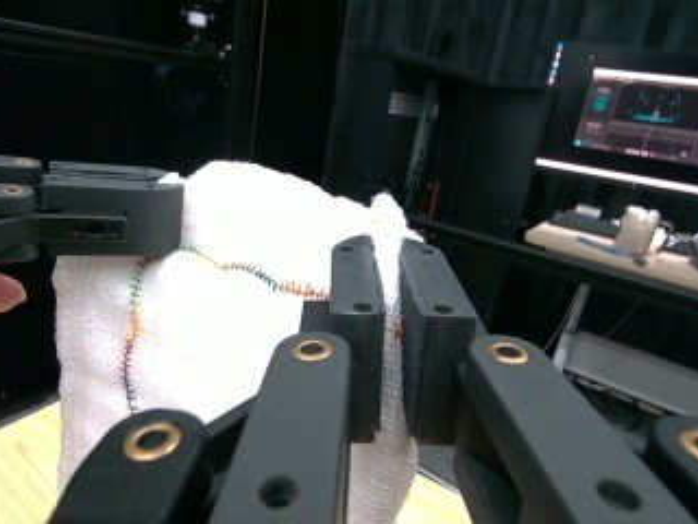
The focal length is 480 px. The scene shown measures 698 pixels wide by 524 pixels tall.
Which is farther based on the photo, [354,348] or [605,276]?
[605,276]

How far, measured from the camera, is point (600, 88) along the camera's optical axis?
1.361 m

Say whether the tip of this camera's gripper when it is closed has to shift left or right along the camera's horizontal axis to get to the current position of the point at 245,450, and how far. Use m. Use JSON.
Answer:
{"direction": "left", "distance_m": 0.019}

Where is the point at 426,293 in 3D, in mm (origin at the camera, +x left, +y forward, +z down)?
(-14, 85, 6)

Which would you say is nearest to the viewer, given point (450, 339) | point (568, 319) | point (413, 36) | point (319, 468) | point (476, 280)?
point (319, 468)

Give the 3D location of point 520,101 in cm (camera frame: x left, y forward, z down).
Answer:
(-55.7, 154.5, -52.2)

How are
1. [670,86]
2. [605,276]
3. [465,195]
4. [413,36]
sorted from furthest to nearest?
[413,36]
[465,195]
[670,86]
[605,276]

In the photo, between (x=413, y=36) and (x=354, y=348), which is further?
(x=413, y=36)

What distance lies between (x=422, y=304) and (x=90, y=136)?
133.5 cm

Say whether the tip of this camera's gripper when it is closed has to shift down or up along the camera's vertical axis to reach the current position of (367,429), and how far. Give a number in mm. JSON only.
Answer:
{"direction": "down", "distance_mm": 22}

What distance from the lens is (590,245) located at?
44.62 inches

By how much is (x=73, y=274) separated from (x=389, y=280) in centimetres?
12.4

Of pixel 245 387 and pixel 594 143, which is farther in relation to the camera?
pixel 594 143

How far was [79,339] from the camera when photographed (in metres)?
0.164

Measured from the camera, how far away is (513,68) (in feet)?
6.271

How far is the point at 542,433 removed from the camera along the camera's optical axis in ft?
0.179

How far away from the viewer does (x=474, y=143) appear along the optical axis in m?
1.852

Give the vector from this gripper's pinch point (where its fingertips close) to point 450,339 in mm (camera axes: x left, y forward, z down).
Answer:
(-9, -35, 6)

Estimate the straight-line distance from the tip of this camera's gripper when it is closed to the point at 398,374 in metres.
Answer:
0.025

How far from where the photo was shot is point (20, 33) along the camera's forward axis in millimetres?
878

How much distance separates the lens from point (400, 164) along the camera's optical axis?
2.009 m

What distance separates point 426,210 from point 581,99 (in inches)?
32.38

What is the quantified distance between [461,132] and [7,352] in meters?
1.703

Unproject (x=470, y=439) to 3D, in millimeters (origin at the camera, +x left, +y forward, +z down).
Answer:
(-19, 74, 28)

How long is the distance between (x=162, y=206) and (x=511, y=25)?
2.077m

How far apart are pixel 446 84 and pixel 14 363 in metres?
1.700

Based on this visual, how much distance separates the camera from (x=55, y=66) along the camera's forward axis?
1063 millimetres
